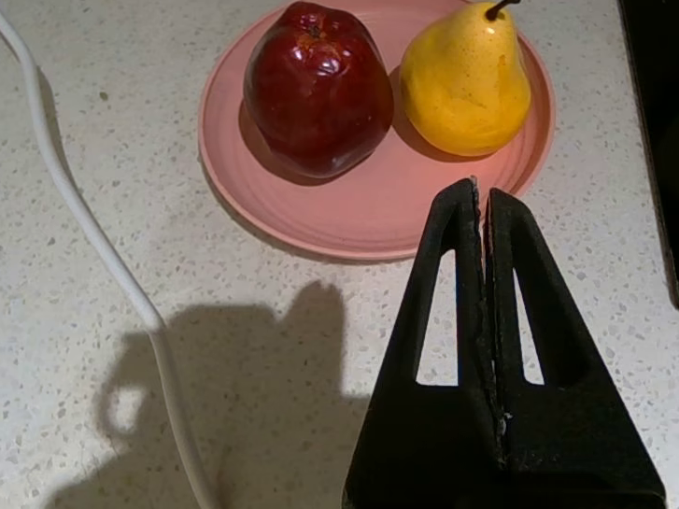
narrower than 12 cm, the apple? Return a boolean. true
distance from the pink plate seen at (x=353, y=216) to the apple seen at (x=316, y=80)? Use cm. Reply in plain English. Estimated: 7.6 cm.
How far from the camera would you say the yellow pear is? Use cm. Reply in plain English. That's 28.8 cm.
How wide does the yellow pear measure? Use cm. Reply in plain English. I'd say 6.2 cm.
